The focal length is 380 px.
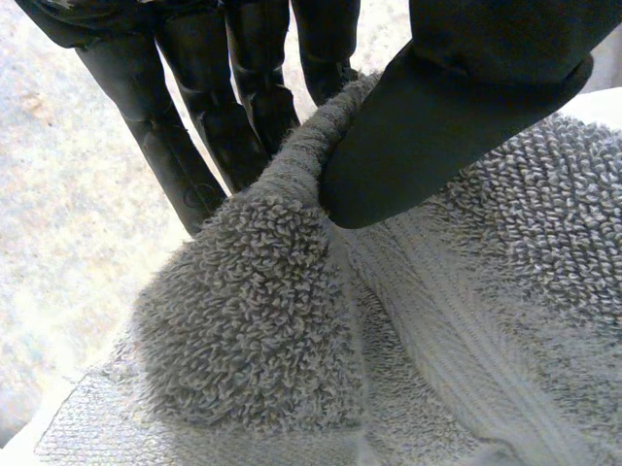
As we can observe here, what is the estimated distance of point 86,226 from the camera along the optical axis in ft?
1.955

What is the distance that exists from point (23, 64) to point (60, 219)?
0.225 meters

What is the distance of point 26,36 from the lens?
53.5cm

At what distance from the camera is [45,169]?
564 millimetres

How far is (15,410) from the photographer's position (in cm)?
59.0

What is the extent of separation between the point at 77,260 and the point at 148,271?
106mm

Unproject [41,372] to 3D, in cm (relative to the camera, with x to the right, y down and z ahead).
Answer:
(-42.8, 21.6, 59.7)

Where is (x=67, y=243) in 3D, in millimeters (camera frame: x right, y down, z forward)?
(-380, 11, 589)

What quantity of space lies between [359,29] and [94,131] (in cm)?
51.4

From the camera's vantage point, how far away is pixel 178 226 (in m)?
0.652

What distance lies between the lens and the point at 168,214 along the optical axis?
64.3 centimetres

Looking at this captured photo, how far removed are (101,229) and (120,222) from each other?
0.095 ft

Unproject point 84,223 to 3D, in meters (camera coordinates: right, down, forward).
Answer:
(-0.357, -0.020, 0.594)

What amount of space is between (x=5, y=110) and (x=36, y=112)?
0.036 m

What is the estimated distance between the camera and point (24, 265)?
1.870 feet

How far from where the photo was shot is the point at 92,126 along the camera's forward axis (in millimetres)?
581

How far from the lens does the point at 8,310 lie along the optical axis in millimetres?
569
